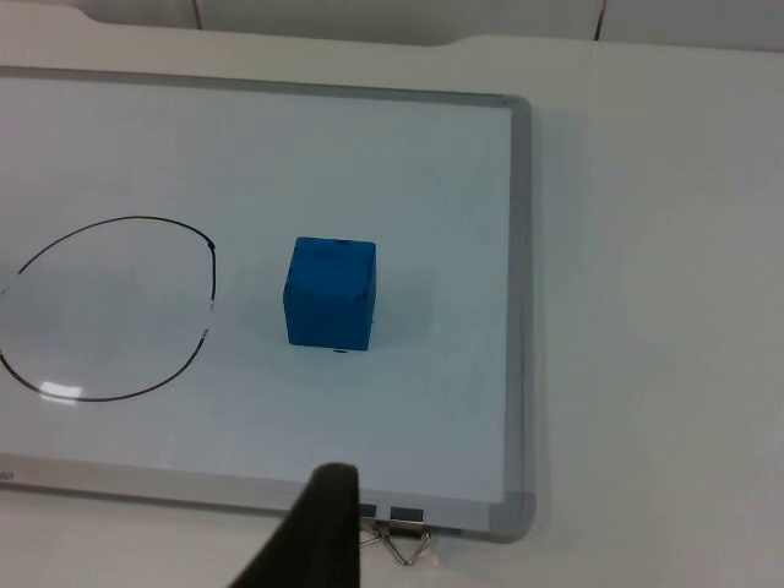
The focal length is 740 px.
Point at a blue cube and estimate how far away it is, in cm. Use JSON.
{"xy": [331, 282], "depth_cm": 43.2}
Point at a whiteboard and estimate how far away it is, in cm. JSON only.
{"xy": [162, 196], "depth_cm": 55.9}
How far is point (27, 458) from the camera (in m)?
0.421
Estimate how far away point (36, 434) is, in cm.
43.1
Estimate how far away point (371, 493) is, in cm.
40.4
